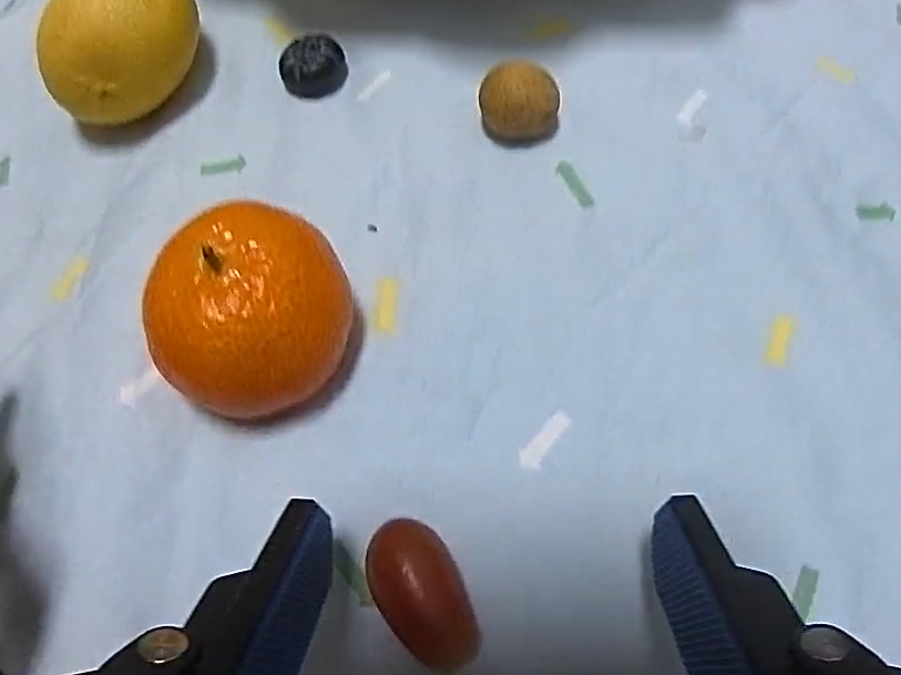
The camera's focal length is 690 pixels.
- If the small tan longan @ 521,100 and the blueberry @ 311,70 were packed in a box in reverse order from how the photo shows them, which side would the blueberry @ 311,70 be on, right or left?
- right
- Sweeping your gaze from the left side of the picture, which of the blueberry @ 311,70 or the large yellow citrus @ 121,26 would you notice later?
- the blueberry
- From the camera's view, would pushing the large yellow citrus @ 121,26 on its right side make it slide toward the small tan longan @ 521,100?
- no
